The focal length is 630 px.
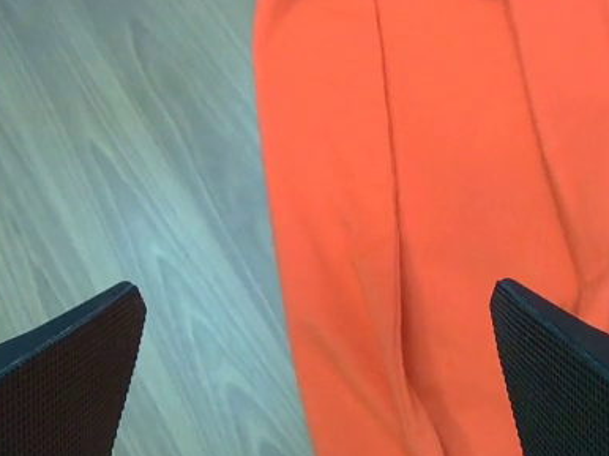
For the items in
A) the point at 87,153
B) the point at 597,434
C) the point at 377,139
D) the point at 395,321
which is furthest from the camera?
the point at 87,153

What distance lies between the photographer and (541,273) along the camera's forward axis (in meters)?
0.328

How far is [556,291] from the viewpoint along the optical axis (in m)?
0.324

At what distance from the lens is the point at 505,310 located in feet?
0.455

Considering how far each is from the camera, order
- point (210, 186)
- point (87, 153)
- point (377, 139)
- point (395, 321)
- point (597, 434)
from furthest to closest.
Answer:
point (87, 153) > point (210, 186) > point (377, 139) > point (395, 321) > point (597, 434)

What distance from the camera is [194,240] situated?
385 mm

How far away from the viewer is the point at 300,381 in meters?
0.345

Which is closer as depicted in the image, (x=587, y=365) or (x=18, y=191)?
(x=587, y=365)

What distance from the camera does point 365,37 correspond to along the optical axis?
0.373 meters

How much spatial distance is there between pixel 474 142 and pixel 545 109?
0.044 meters

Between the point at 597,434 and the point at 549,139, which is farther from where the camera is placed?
the point at 549,139

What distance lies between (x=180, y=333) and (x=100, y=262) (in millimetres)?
73

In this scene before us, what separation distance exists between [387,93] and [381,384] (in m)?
0.167

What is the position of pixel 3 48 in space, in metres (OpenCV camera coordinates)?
(-0.221, -0.132, 0.464)

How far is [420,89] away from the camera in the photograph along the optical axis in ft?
1.205

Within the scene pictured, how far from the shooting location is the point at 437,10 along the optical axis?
0.374 m

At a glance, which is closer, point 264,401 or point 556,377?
point 556,377

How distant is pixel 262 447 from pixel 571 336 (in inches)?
10.64

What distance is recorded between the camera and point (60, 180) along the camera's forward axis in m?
0.422

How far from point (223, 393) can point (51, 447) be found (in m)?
0.257

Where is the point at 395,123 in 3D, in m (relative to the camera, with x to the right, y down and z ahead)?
(0.054, -0.061, 0.365)

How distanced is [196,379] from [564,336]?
289 mm

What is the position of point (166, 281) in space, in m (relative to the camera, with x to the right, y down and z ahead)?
(-0.083, 0.032, 0.383)
